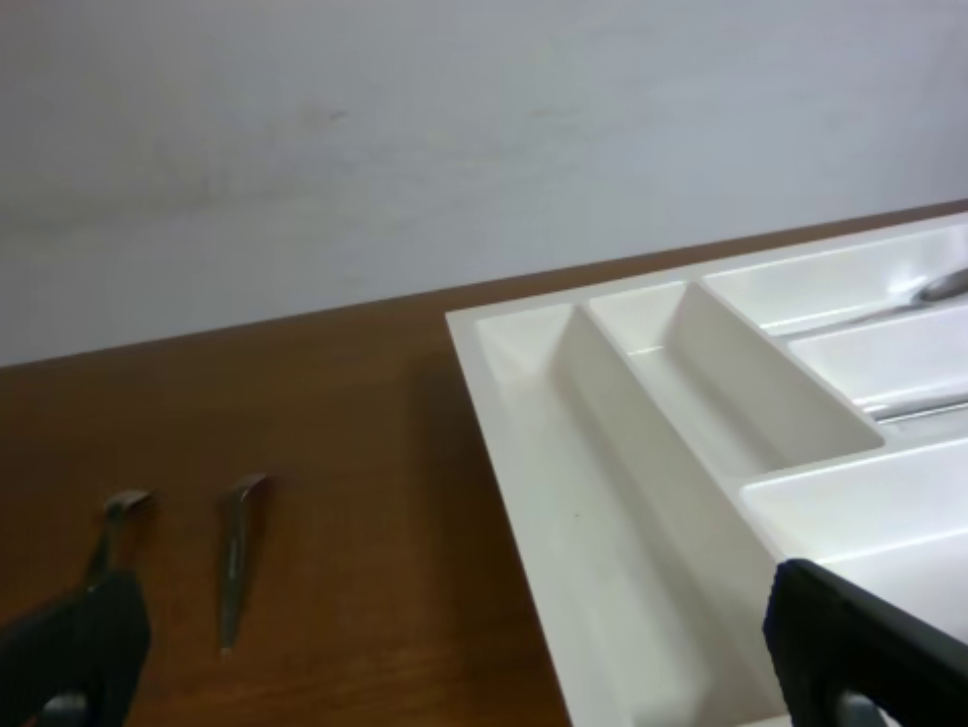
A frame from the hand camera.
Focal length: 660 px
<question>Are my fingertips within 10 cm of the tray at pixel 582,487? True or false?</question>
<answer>False</answer>
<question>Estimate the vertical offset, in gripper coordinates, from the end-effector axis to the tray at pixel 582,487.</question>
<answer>14.4 cm down</answer>
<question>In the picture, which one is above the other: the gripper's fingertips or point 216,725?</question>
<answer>The gripper's fingertips</answer>
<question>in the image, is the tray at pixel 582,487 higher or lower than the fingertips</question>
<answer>Higher</answer>
